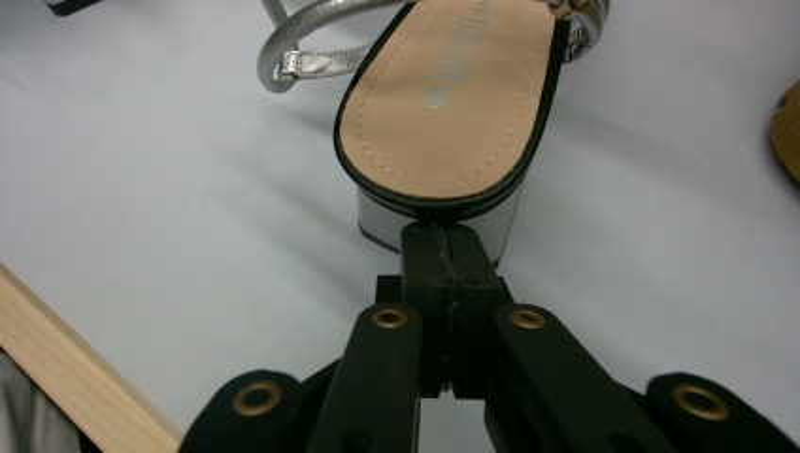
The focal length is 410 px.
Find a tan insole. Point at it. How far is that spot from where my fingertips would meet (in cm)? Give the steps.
Where the fingertips would meet: at (431, 250), depth ≈ 11.2 cm
Tan insole: at (465, 97), depth ≈ 11.4 cm
Forward = object depth − fingertip depth = 11.4 − 11.2 = 0.2 cm
Right of the fingertips ≈ 0.9 cm
Down from the fingertips ≈ -4.2 cm
Straight-line distance = √(forward² + right² + down²) = √(0.2² + 0.9² + (-4.2)²) = 4.3 cm
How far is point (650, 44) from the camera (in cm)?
17.6
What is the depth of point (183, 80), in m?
0.185
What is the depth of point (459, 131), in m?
0.109
